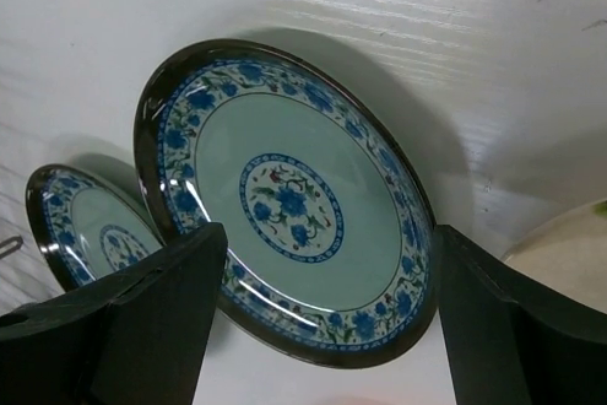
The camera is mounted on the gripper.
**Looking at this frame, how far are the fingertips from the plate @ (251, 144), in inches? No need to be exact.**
3

